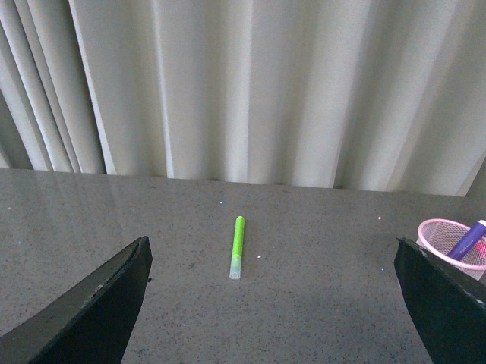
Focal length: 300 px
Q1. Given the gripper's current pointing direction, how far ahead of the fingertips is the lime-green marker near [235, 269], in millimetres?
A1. 246 mm

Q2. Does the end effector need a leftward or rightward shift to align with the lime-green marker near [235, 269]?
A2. left

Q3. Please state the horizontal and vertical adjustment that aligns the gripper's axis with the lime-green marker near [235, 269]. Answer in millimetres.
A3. 19 mm left / 258 mm down

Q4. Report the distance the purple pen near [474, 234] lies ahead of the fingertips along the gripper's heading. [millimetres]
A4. 236 mm

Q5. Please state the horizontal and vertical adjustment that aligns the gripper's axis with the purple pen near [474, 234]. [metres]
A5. 0.301 m right / 0.187 m down

